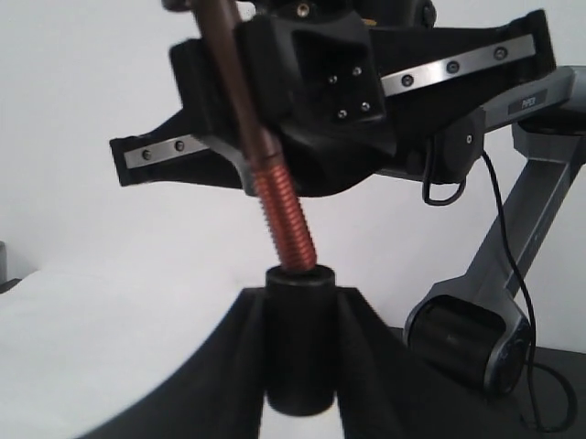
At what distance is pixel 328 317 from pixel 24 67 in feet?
2.719

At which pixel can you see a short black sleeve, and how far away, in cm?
[298, 339], 10.1 cm

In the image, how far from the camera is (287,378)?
102 mm

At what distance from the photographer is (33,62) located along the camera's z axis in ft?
2.458

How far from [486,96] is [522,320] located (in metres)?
0.308

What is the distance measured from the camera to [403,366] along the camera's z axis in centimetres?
7.9

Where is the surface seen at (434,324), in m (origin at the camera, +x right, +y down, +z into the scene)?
(0.134, 0.119, 0.434)

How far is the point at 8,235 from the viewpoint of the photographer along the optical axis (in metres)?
0.824

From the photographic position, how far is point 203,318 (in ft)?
2.337

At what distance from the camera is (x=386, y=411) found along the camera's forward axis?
0.065 m

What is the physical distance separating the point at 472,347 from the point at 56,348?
51.0 centimetres

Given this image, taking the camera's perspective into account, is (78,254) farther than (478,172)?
Yes

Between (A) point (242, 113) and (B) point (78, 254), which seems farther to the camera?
(B) point (78, 254)

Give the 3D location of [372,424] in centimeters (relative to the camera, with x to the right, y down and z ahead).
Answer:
(1.2, 3.4, 7.0)

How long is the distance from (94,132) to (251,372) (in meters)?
0.761

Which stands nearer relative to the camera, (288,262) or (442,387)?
(442,387)

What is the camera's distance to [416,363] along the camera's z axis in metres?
0.080

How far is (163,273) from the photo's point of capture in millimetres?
800
